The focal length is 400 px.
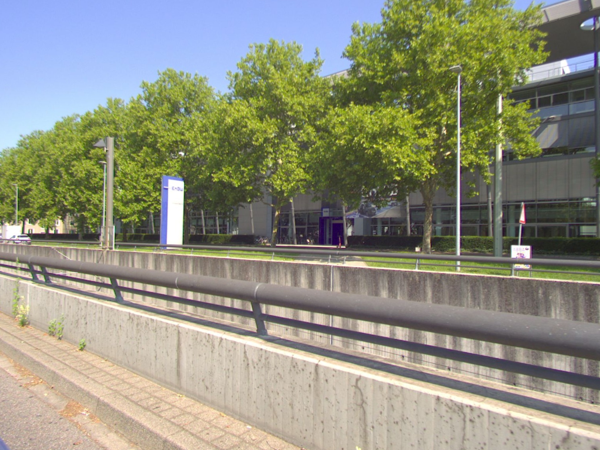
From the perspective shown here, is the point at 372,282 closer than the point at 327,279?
Yes

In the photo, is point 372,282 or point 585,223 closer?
point 372,282

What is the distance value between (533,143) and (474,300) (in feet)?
62.9

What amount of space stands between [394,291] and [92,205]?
45.7m

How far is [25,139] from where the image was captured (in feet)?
226

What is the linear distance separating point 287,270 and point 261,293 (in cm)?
146

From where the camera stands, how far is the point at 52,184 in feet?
191

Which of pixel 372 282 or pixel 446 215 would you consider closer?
pixel 372 282

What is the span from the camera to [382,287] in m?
10.7

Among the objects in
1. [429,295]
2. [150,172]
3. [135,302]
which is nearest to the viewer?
[429,295]

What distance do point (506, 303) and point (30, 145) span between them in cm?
7610

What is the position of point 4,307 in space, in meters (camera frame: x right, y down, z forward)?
(-4.96, 1.34, 6.55)

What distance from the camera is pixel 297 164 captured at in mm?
28483

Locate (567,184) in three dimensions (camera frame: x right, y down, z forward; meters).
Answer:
(24.74, -3.68, 37.55)

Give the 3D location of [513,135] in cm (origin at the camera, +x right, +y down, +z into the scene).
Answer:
(1296, -530, 2454)

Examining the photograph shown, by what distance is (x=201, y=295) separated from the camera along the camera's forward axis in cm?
1585

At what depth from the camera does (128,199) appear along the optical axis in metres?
35.9

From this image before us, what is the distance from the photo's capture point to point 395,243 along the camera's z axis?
3510cm

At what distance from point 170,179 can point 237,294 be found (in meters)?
21.4

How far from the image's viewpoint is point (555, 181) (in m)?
38.1

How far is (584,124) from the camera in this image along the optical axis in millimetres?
36900

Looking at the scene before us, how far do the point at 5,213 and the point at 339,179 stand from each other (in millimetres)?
64941

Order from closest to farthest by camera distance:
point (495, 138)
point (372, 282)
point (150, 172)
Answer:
point (372, 282)
point (495, 138)
point (150, 172)
